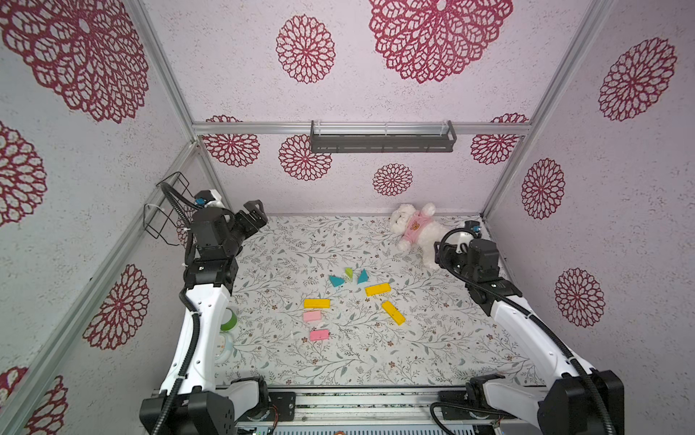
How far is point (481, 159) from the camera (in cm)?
107.0
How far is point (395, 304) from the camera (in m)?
0.96
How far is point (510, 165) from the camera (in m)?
1.06
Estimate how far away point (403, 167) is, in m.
1.10
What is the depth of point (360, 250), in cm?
111.8
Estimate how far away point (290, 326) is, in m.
0.91
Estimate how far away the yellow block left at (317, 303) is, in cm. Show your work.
Physical size ≈ 10.1 cm
Edges: (303, 303), (331, 303)
Apparent size = 331 - 303 = 28 px
Focal length ≈ 270 px
Distance from the camera = focal length · physical size / apparent size = 270 · 10.1 / 28 = 97.4 cm
